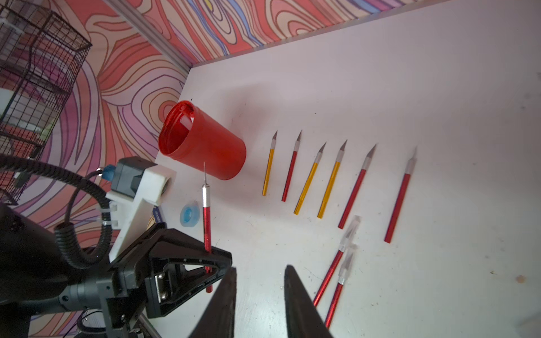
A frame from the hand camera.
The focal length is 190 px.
Question: Can I get the width of the red cup, in inches? Roughly is fine. Say it as you would aloud.
Answer: Four inches

